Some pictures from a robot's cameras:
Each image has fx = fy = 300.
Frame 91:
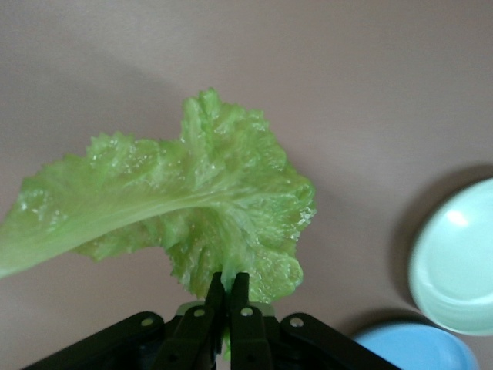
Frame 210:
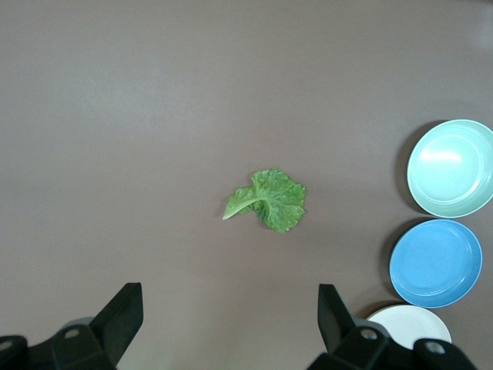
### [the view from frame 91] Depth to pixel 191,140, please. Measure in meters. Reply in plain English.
Pixel 191,140 sits about 0.155 m away.

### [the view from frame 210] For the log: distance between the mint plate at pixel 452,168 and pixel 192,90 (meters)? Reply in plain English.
Approximately 0.551 m.

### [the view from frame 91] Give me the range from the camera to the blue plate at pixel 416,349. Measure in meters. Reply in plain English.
Roughly 0.379 m.

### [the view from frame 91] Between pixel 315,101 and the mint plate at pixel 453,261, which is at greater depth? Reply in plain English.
The mint plate at pixel 453,261.

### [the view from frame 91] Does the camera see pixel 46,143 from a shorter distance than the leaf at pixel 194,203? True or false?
False.

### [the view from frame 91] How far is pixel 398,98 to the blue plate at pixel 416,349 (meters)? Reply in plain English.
Just about 0.313 m.

